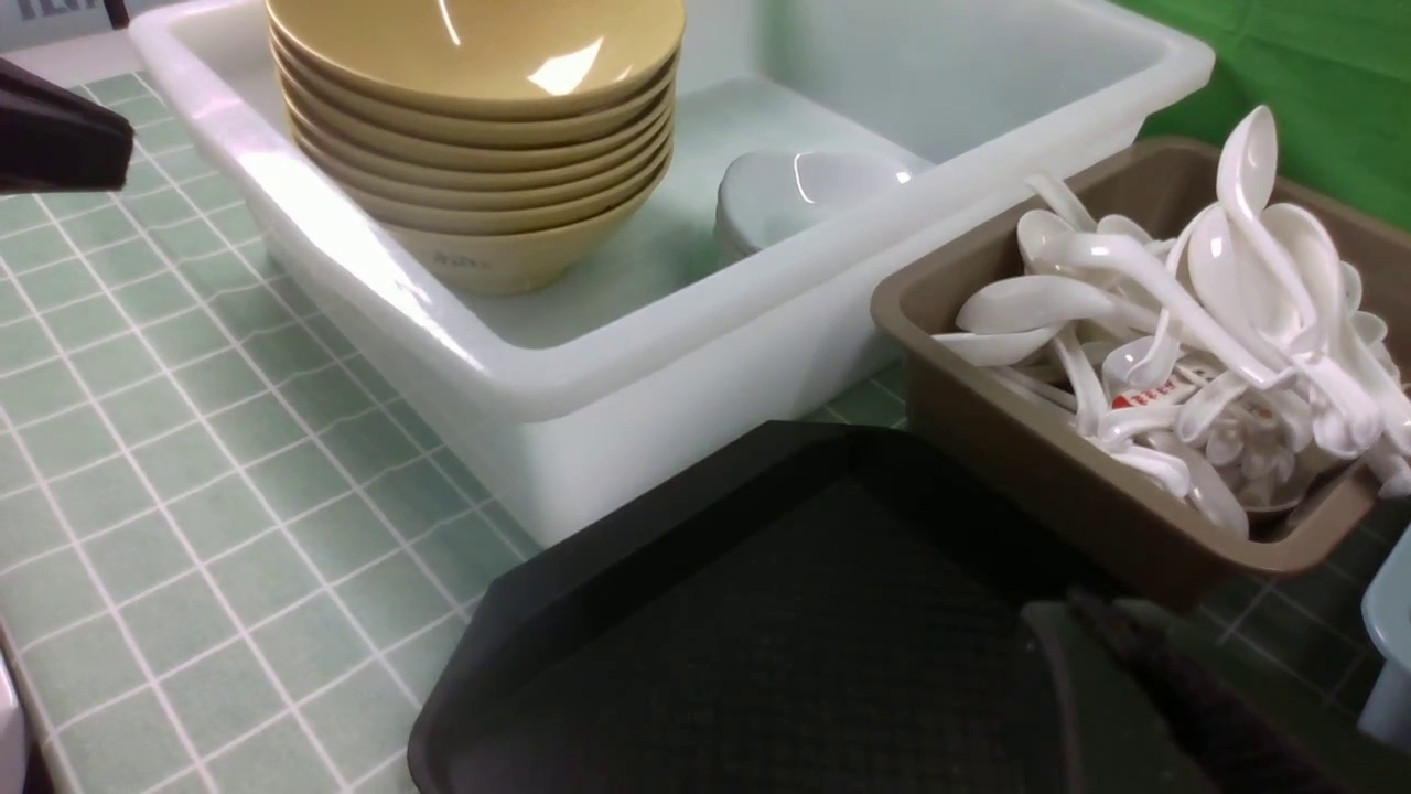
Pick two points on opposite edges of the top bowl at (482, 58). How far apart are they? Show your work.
Real size ≈ 16.9 cm
Opposite edges: (315, 60), (667, 60)
Size in pixels = 667 − 315 = 352 px
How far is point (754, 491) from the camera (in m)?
0.490
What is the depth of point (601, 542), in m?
0.453
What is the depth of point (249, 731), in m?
0.416
